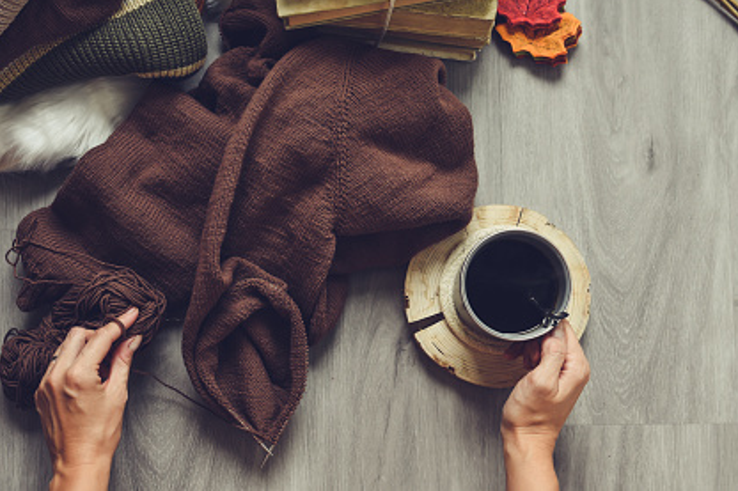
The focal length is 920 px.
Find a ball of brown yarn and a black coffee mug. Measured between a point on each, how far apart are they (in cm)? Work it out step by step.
Ball of brown yarn: at (71, 314), depth: about 71.3 cm
Black coffee mug: at (513, 286), depth: about 69.6 cm
Difference across the image: about 33.8 cm
Depth difference = 71.3 - 69.6 = 1.7 cm
Straight-line distance = sqrt(difference across the image^2 + depth difference^2) = sqrt(33.8^2 + 1.7^2) = 33.8 cm
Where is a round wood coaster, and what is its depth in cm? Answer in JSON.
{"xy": [442, 309], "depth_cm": 73.6}
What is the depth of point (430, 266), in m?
0.744
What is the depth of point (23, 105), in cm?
72.5
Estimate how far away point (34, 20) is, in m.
0.668
